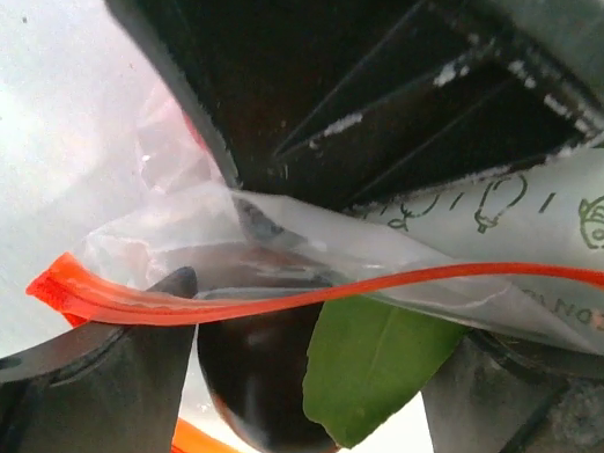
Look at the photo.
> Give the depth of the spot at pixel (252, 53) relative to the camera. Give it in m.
0.063 meters
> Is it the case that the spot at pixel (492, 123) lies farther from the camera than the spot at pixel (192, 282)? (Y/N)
N
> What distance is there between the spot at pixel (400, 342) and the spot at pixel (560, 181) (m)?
0.042 meters
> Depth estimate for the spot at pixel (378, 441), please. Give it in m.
0.163 meters
